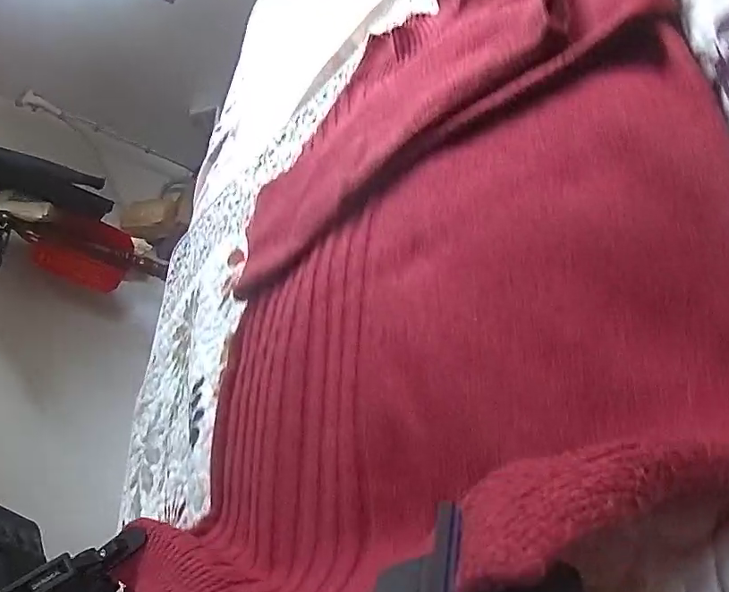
Prompt: farther from camera: the point at (233, 109) or the point at (160, 224)?
Response: the point at (160, 224)

Prompt: Given the point at (298, 560) and the point at (568, 289), return the one farther from the camera.
Response: the point at (298, 560)

Prompt: Determine whether the point at (139, 500) is positioned farther from the camera than the point at (397, 545).
Response: yep

Prompt: Distance of the point at (30, 185) from camera < 40 inches?
Response: nope

Prompt: What distance is there between the point at (568, 289) and the point at (397, 545)?
Response: 6.4 inches

